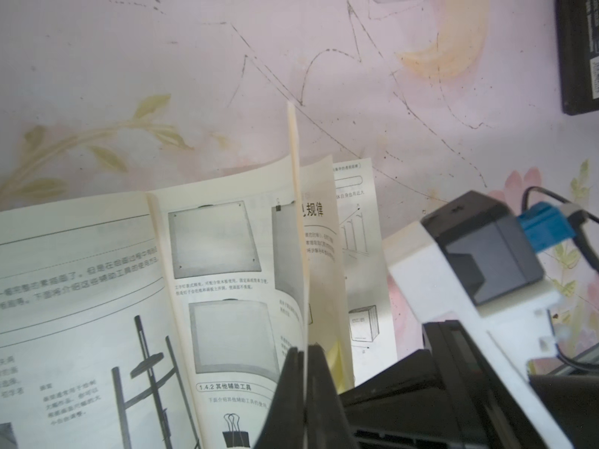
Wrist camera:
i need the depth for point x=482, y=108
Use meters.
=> Maybe 0.266 m.
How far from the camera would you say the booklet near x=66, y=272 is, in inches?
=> 5.6 in, roughly.
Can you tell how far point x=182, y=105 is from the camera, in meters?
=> Depth: 0.191 m.
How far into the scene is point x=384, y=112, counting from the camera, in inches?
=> I'd estimate 9.2 in.
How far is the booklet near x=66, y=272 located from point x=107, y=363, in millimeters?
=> About 54 mm.
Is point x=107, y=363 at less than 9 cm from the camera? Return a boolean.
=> False
